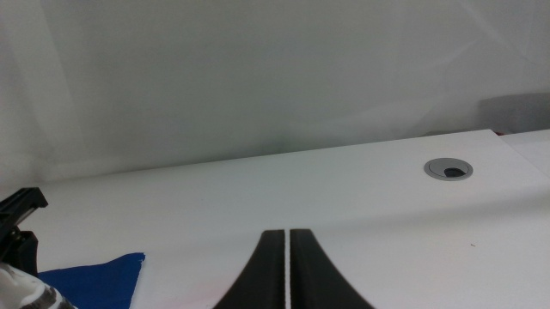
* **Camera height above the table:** 266 mm
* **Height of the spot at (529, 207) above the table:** 0 mm
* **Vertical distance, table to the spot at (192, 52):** 163 mm
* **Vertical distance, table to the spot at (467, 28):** 143 mm
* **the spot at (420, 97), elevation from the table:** 48 mm
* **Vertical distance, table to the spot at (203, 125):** 54 mm
